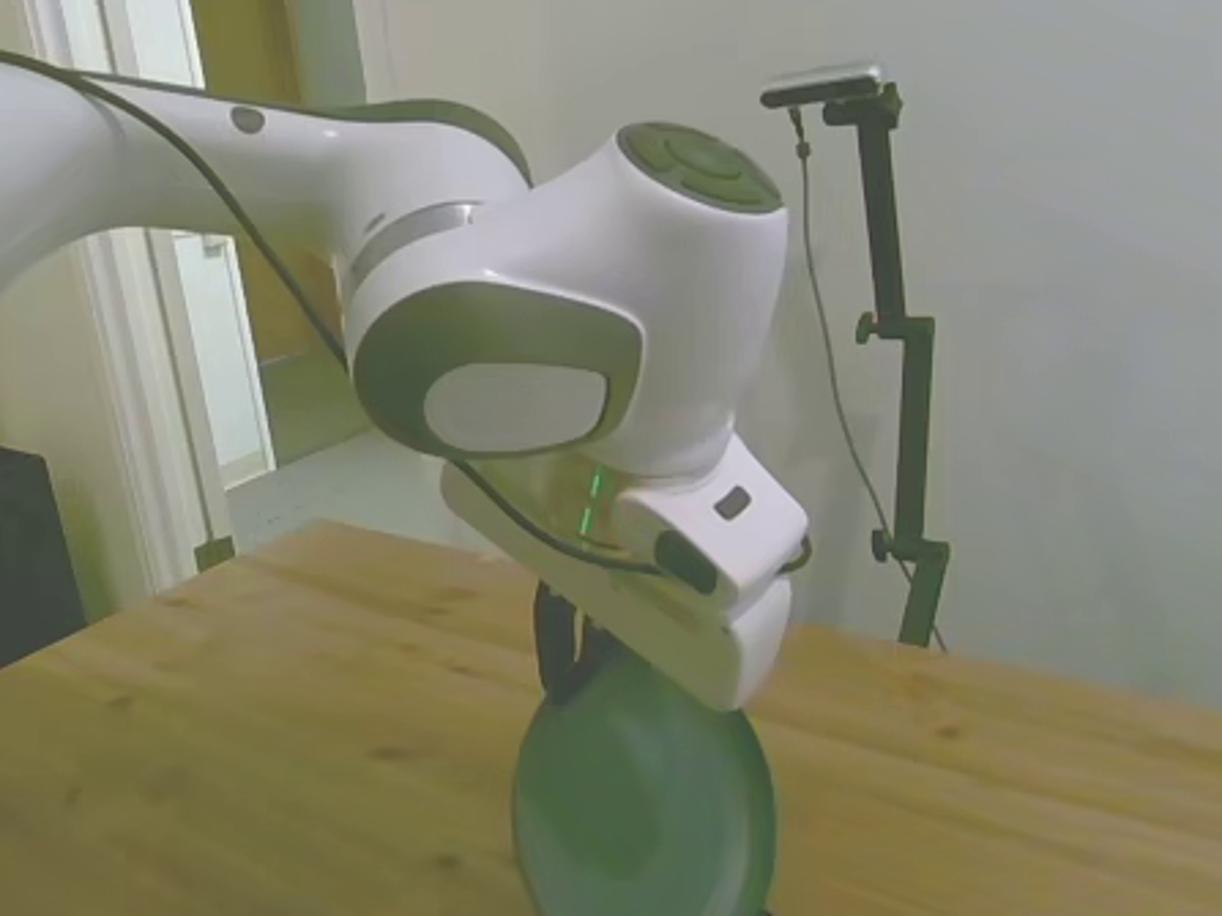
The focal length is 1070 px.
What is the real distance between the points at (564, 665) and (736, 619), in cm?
17.0
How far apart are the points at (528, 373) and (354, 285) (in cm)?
8.3
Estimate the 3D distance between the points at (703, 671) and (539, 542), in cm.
10.5
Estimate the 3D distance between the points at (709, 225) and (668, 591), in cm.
19.5
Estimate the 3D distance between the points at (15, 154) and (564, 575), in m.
0.329
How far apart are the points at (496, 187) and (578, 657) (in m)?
0.277
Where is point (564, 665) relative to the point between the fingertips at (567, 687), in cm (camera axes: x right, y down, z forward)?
-0.3, -1.6, -1.1
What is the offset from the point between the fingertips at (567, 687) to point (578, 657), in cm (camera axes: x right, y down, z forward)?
0.3, -2.7, -4.0
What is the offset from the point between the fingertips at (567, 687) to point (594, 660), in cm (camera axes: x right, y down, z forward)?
1.1, -2.8, -5.0
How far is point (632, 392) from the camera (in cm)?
42.3
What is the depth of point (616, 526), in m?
0.479
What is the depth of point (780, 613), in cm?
49.2
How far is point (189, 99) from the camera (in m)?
0.447
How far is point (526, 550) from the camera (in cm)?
57.1
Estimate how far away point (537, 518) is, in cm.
55.4
